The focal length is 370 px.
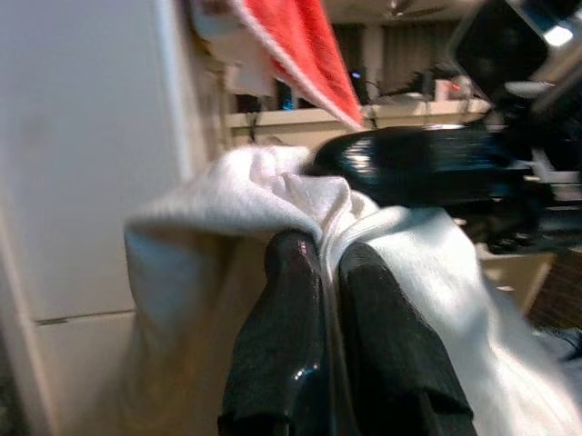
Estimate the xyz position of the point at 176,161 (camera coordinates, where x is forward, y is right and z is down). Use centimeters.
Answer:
(27.8, -8.8, -4.3)

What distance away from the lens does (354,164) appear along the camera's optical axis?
0.381 feet

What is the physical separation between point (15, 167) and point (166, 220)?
8.88 inches

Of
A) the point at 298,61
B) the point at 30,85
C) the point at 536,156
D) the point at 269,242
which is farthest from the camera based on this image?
the point at 298,61

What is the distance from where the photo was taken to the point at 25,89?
0.247 meters

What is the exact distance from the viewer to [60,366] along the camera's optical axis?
0.985 feet

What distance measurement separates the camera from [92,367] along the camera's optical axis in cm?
30.6

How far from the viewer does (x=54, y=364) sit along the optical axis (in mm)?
298

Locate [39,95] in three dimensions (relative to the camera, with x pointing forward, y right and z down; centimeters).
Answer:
(25.0, -17.3, -8.4)

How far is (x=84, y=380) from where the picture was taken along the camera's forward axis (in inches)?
12.09

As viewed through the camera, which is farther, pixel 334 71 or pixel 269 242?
pixel 334 71

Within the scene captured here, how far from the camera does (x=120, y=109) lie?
0.261m

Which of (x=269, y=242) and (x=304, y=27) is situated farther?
(x=304, y=27)

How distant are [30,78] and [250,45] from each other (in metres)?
0.211

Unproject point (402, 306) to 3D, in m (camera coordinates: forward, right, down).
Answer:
(0.068, 0.020, 0.016)

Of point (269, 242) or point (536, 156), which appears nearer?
point (269, 242)

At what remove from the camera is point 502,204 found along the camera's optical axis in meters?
0.128

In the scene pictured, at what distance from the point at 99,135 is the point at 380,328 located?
263mm

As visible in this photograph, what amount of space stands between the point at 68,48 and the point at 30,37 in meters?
0.022

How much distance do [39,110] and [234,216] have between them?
9.21 inches

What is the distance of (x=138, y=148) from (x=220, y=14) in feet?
0.553

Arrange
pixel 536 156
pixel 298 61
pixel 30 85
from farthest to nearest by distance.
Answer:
pixel 298 61, pixel 30 85, pixel 536 156

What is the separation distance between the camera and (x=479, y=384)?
93 mm
